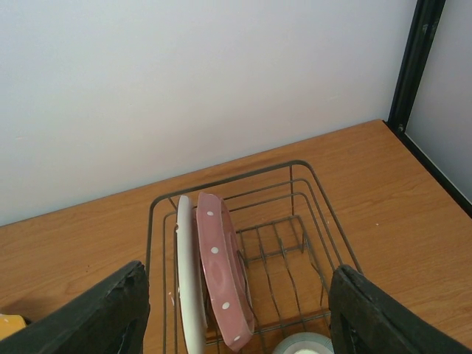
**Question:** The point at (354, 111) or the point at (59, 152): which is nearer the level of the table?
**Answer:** The point at (354, 111)

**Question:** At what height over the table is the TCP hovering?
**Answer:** 35.2 cm

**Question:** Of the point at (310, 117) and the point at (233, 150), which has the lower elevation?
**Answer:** The point at (233, 150)

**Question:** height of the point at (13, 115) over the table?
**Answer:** 23.2 cm

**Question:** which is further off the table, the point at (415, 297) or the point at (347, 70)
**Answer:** The point at (347, 70)

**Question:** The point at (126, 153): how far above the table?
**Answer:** 8.8 cm

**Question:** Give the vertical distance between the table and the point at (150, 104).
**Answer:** 18.0 cm

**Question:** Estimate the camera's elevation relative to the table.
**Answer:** 44.3 cm

